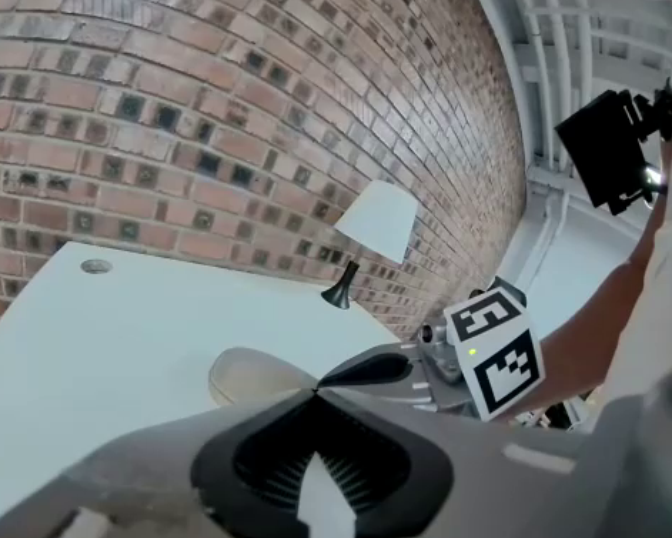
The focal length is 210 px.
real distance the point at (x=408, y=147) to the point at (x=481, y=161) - 72.2 cm
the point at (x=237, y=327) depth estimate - 33.0 cm
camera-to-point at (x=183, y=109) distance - 30.0 cm
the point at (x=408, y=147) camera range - 69.7 cm
